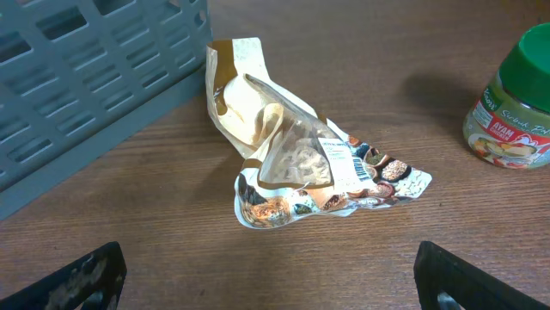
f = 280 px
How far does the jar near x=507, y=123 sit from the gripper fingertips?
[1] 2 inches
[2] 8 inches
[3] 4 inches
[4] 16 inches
[2] 8 inches
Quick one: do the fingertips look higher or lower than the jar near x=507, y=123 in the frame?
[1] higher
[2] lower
[2] lower
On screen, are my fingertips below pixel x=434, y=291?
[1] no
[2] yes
[1] no
